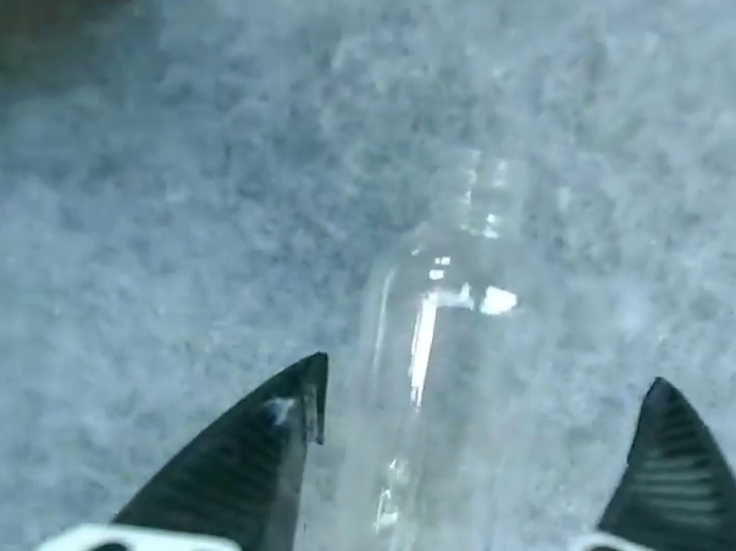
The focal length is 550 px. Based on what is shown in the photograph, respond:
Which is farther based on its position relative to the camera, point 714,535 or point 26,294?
point 26,294

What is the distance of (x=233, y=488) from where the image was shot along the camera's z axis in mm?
87

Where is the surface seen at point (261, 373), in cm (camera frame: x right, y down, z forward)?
(-2.8, 2.6, 14.7)

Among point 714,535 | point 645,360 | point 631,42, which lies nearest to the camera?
point 714,535

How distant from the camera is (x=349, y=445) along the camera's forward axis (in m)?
0.154

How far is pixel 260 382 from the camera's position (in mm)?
148

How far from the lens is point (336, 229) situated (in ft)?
0.442

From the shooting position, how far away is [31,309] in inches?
5.61

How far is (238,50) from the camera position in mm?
123

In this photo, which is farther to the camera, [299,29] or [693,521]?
[299,29]

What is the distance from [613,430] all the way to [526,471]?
0.026 metres

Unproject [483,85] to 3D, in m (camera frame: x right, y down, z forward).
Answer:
(0.026, -0.043, 0.124)

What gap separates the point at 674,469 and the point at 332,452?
0.090 m

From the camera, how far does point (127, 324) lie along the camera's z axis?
0.143m

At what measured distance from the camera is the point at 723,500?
81 mm

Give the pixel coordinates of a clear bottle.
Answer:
[421, 330]

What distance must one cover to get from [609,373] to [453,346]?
4.3 cm

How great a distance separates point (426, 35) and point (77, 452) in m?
0.142
